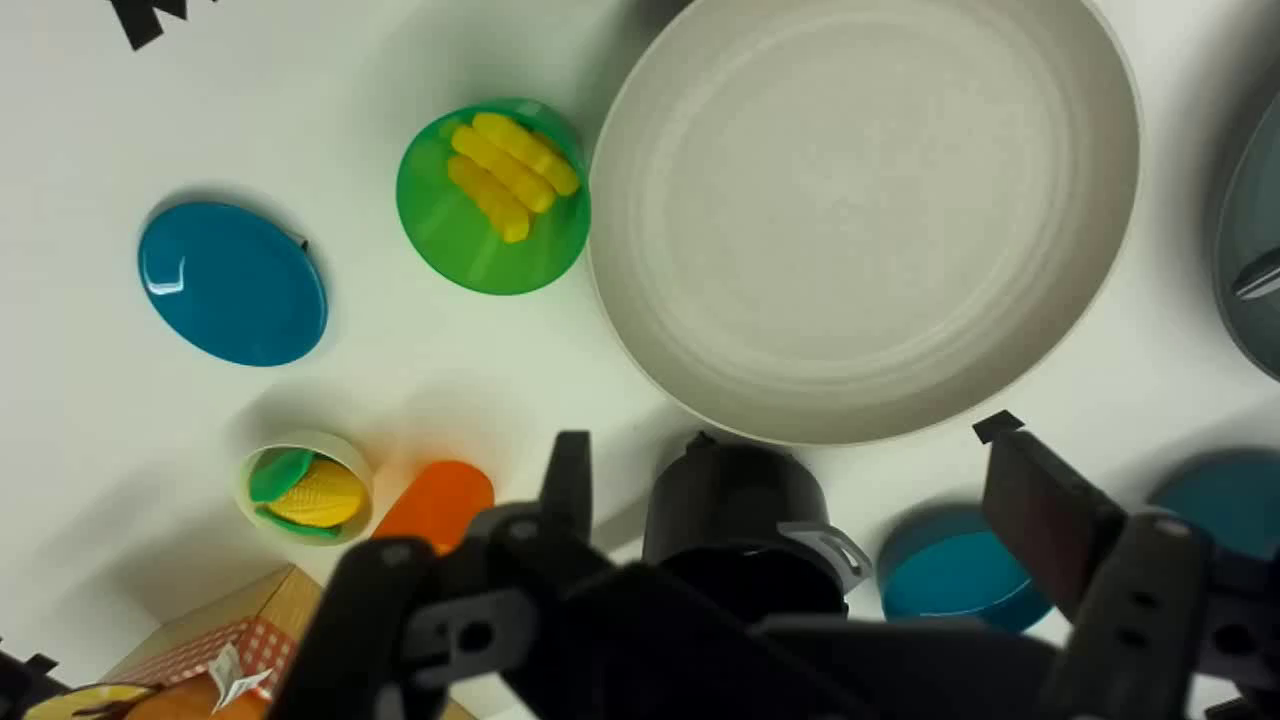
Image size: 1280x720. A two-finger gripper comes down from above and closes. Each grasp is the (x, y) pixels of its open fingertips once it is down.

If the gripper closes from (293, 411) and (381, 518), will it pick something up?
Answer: Yes

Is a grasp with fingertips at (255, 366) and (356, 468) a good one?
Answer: No

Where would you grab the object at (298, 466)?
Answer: [[241, 448], [381, 516]]

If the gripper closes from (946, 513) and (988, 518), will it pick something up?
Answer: No

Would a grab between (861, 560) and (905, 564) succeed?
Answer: Yes

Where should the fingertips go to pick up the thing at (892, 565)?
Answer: [[860, 540], [942, 598]]

